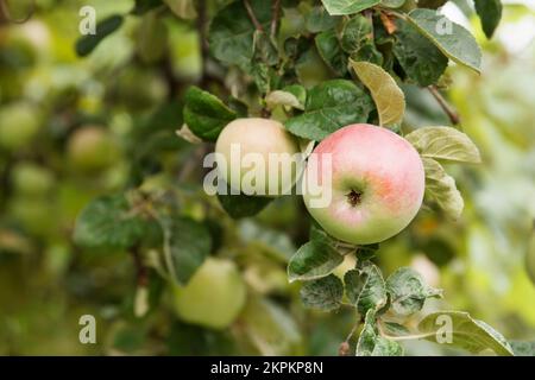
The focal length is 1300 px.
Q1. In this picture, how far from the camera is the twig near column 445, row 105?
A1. approximately 88 centimeters

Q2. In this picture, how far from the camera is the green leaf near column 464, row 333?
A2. approximately 81 centimeters

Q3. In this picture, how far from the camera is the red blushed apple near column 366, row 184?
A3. approximately 76 centimeters

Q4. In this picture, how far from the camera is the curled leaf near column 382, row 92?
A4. approximately 78 centimeters

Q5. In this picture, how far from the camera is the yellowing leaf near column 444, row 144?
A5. approximately 80 centimeters

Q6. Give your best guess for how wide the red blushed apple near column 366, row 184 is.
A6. approximately 7 centimeters

